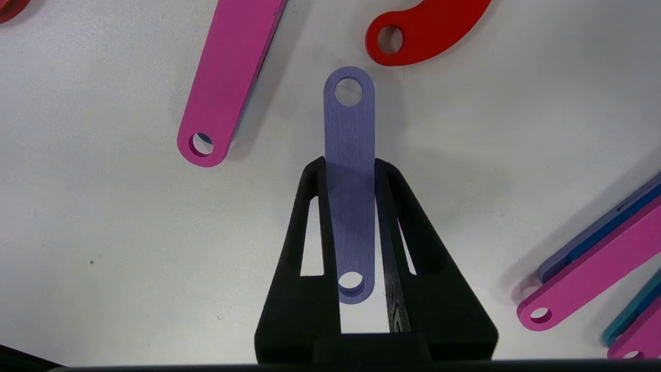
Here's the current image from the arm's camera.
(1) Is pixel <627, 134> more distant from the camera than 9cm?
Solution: yes
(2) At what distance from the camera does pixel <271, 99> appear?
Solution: 13.4cm
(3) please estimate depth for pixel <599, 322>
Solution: 16.8cm
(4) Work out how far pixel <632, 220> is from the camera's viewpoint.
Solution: 13.6cm
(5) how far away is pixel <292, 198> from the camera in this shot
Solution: 15.0cm
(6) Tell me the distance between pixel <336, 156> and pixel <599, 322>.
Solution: 16.5cm
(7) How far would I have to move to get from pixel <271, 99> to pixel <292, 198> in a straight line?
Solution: 4.4cm
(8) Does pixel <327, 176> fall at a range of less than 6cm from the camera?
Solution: no
